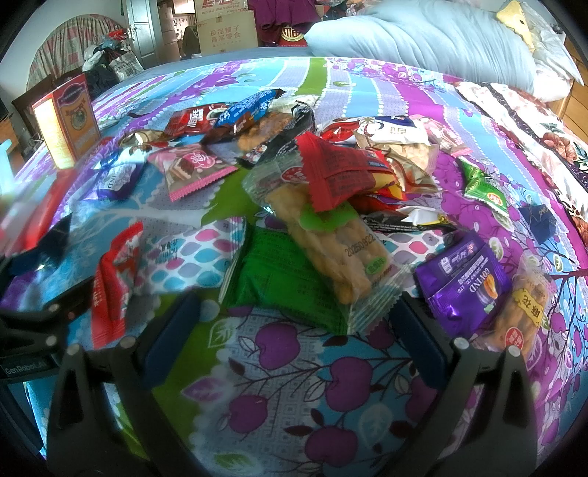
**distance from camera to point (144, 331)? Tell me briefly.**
That's 6.7cm.

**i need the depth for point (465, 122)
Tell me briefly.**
It's roughly 26.7cm from the lens.

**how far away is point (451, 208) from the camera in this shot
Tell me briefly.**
About 14.4cm.

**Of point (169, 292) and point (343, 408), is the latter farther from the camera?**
no

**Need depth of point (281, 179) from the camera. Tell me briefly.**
About 11.5cm from the camera.

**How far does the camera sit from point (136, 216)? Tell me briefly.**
Maybe 14.9cm.

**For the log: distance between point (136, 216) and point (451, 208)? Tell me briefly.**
Around 24.9cm.

